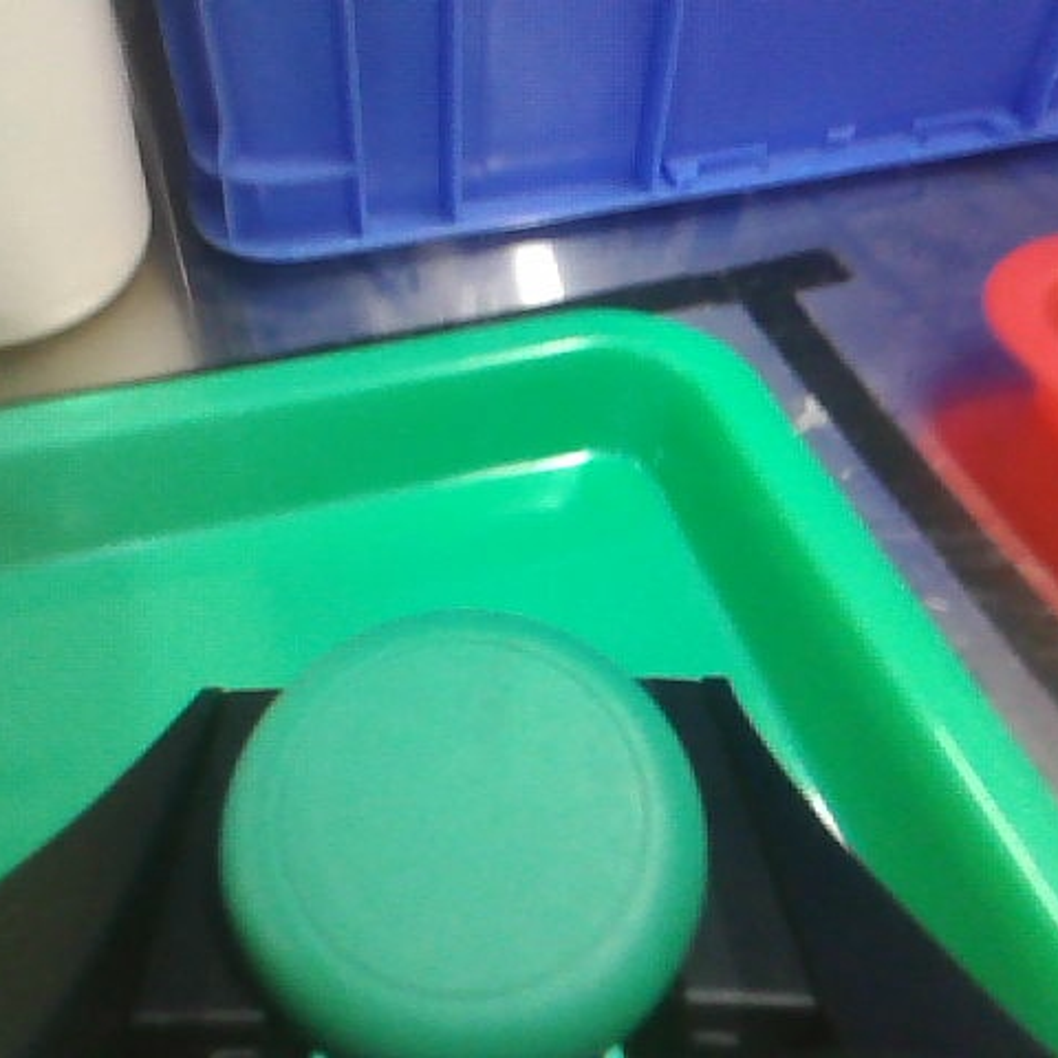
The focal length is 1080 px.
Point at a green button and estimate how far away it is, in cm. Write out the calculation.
Pixel: (466, 847)
Edge pixels: (223, 835), (704, 835)
Size in the image = 704 - 223 = 481 px
Real size ≈ 3.5 cm
Distance = focal length · real size / size in the image = 1080 · 3.5 / 481 = 7.9 cm
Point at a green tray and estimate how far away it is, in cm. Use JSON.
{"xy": [18, 585], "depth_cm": 24.9}
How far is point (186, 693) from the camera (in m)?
0.229
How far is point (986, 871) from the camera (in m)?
0.177
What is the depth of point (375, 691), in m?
0.087
